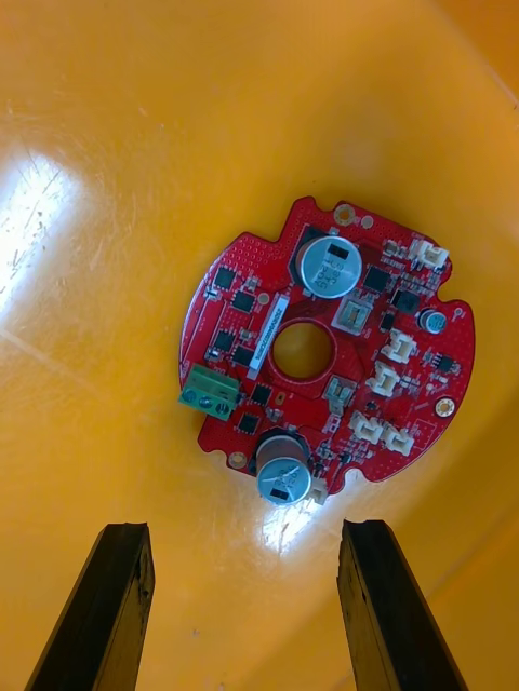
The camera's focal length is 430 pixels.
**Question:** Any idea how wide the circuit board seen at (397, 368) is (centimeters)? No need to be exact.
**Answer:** 9 cm

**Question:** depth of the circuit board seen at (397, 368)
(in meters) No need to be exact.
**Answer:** I'd say 0.13 m.

